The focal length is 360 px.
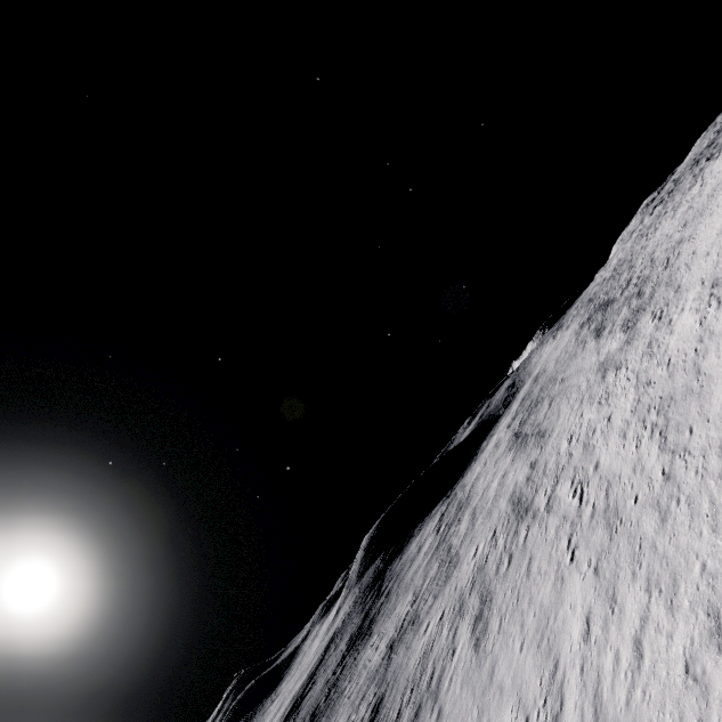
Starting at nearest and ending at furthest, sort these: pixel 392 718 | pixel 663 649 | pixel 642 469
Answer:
1. pixel 663 649
2. pixel 642 469
3. pixel 392 718

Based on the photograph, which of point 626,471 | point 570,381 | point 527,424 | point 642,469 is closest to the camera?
point 642,469

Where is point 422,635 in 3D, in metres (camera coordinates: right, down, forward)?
(5.29, 23.39, 30.90)

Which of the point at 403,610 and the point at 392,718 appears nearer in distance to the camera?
the point at 392,718

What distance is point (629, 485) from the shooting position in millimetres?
14088

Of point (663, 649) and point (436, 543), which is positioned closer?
point (663, 649)

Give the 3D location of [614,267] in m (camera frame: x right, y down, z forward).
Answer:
(41.53, -15.21, 59.45)

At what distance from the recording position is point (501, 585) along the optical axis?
862 inches

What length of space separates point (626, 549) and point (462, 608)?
18098 millimetres

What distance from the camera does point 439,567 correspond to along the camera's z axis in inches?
1521

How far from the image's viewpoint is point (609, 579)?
1231 centimetres

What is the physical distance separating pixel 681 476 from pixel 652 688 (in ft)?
18.9

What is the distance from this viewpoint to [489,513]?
33192mm

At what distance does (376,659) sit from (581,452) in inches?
1328

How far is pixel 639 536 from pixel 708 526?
3169 millimetres

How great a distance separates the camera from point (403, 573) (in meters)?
55.5

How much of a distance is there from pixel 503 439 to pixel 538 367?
34885mm

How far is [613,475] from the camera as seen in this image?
15794 millimetres

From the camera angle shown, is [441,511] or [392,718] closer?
[392,718]

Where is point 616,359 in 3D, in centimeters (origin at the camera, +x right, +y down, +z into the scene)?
(1701, -4, 2412)

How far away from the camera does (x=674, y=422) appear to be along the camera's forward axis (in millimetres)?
13066

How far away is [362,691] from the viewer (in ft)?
120

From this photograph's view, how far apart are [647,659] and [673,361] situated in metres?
11.8
